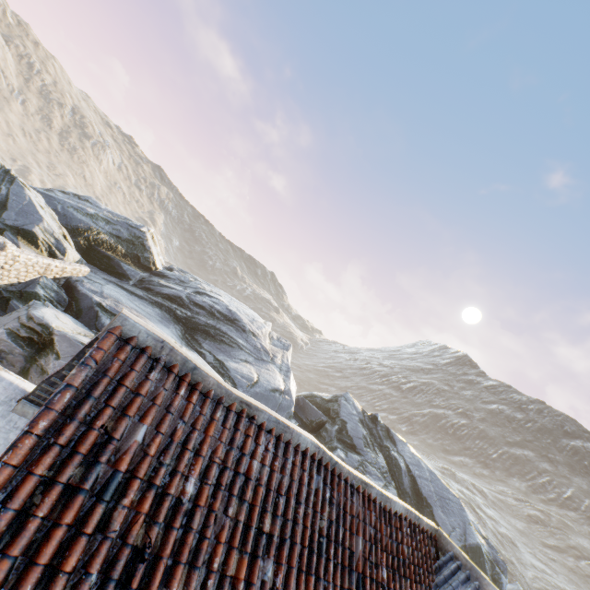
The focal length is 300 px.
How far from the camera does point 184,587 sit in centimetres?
266

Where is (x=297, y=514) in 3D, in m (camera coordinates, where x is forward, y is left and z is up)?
(3.87, -0.03, -2.89)

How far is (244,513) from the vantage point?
3340mm

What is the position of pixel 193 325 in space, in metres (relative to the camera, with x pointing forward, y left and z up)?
(19.22, 6.64, -2.01)

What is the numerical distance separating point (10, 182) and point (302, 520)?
737 inches

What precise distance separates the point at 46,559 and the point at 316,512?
312cm

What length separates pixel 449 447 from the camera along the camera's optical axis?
7212cm

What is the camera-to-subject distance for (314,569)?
12.4 ft

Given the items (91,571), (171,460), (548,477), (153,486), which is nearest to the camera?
(91,571)

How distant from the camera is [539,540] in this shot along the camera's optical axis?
46.0 m

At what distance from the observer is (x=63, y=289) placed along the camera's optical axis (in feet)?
48.4

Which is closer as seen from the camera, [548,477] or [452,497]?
[452,497]

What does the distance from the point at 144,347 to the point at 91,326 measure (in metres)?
12.4

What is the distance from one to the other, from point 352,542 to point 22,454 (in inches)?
175

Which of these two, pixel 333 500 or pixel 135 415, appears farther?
pixel 333 500

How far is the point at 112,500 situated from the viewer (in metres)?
2.54

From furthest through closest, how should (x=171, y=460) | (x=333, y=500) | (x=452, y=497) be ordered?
(x=452, y=497), (x=333, y=500), (x=171, y=460)

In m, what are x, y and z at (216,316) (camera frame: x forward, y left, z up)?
(20.84, 5.57, -1.53)

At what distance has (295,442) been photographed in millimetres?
4379

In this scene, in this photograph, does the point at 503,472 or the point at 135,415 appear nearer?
the point at 135,415

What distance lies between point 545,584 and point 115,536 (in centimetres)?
5310

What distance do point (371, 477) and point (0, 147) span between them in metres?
104

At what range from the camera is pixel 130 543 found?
2.48m
